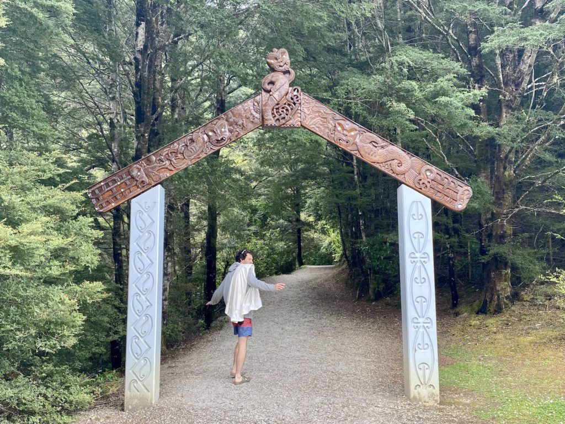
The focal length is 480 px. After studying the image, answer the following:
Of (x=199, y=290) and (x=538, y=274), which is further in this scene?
(x=199, y=290)

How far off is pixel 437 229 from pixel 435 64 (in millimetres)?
5105

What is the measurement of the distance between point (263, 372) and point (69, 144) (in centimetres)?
762

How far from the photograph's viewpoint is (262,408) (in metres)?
5.30

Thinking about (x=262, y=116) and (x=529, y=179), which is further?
(x=529, y=179)

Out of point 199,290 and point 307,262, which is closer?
point 199,290

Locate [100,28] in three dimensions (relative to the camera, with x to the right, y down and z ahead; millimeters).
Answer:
(-3737, -3749, 9789)

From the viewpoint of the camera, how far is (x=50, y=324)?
562cm

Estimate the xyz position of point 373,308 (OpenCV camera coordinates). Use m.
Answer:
(2.59, 2.75, 13.63)

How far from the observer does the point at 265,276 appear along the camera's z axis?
2111 centimetres

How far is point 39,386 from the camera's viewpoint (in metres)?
5.50

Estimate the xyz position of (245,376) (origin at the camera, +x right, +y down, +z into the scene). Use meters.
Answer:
(-0.51, 2.26, 6.57)

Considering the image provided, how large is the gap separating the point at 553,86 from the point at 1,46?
34.0ft

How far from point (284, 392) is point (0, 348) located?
338 cm

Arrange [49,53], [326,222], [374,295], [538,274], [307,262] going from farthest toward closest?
1. [307,262]
2. [326,222]
3. [374,295]
4. [538,274]
5. [49,53]

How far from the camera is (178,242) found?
12562 mm

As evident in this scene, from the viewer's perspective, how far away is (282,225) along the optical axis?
23.5m

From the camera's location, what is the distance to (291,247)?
24.1 meters

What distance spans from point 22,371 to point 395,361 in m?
5.57

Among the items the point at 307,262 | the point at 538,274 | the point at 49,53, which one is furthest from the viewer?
the point at 307,262

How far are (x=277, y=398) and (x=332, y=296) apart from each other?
10.7m

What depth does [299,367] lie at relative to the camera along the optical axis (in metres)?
7.41

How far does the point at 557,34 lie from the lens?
8500 mm
